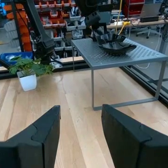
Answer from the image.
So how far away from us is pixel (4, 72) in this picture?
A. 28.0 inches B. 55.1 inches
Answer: A.
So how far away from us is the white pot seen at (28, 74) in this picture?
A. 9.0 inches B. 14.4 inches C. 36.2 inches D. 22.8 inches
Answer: D.
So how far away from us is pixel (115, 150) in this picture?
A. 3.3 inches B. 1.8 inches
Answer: A.
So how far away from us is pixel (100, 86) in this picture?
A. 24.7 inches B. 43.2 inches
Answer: A.
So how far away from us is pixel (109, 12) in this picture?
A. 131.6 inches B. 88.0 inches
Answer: B.
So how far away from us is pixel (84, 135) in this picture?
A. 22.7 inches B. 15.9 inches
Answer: B.
